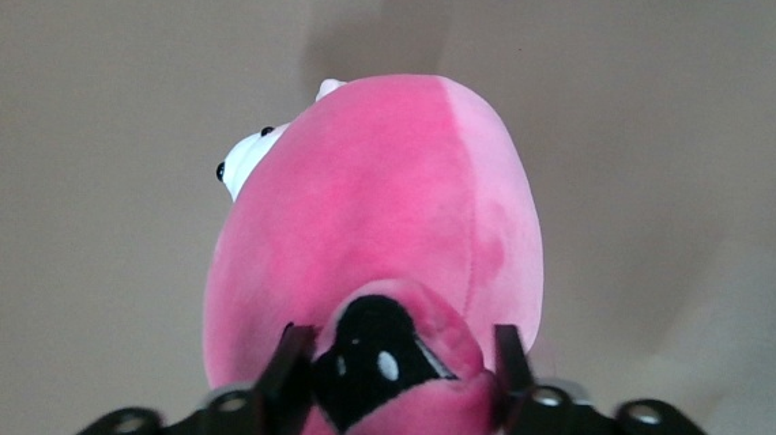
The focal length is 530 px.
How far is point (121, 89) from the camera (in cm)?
49.2
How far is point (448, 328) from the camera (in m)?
0.130
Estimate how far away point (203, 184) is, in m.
0.529
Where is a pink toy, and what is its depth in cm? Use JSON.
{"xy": [383, 223], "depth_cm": 15.7}
